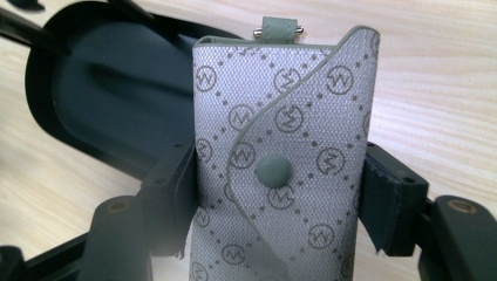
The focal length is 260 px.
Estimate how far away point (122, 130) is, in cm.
27.4
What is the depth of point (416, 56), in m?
0.205
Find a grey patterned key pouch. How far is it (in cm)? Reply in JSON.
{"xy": [284, 91], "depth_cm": 7.1}
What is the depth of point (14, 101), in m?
0.321
